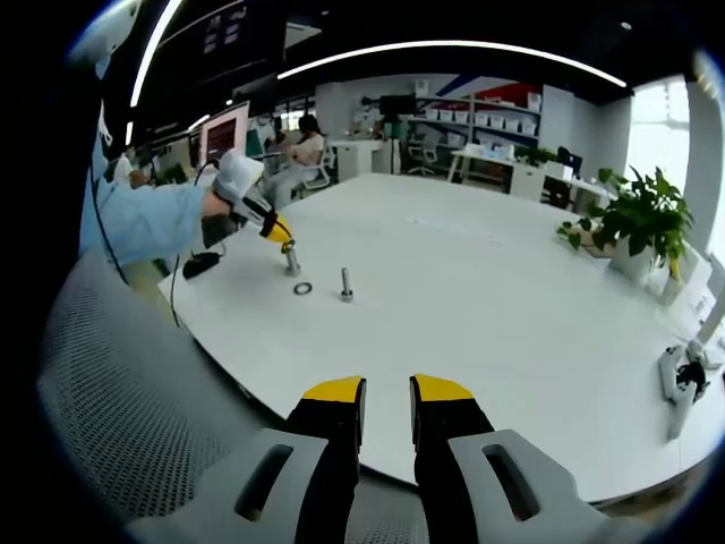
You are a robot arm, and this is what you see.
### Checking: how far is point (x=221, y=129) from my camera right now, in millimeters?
Roughly 648 millimeters.

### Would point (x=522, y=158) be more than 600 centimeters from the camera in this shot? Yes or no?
No.

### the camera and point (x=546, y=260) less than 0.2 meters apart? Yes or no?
No.

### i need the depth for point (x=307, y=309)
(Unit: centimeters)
Roughly 38.5 centimeters.

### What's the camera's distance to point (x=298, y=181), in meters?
Roughly 2.243 meters.

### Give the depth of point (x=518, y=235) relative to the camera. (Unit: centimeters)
Roughly 63.4 centimeters.

